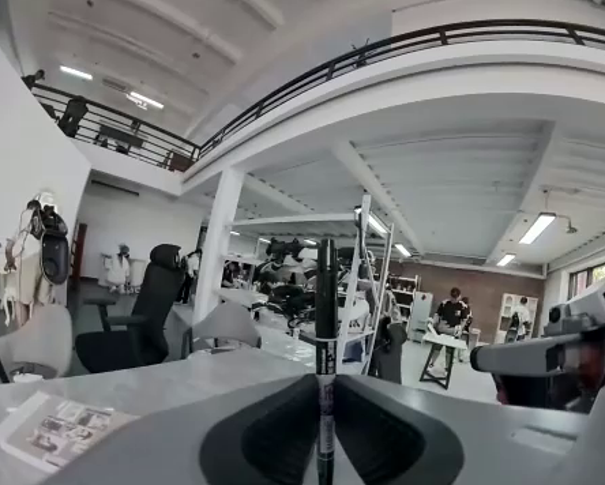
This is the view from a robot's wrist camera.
What distance is the point at x=320, y=153 from the camera at? No need to be exact. Write numbers in words.
two hundred sixty-two centimetres
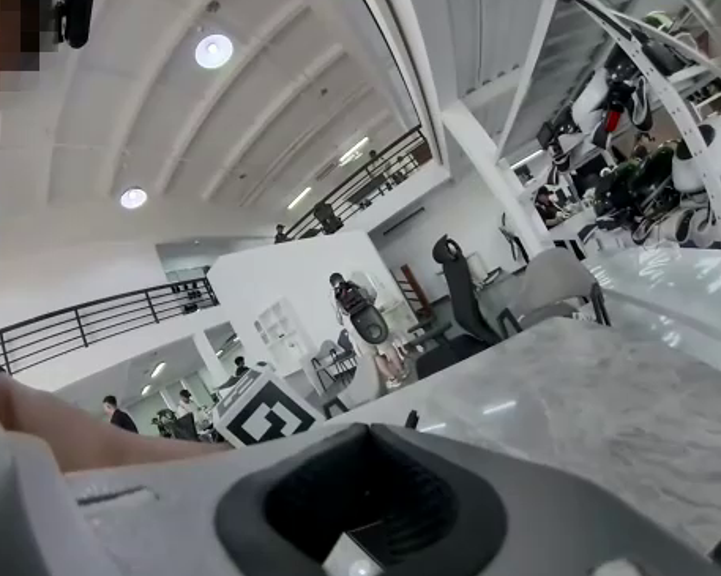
What distance is the point at x=166, y=169 from the camera at? No need to be exact. Write numbers in words.
four hundred seventy-eight centimetres
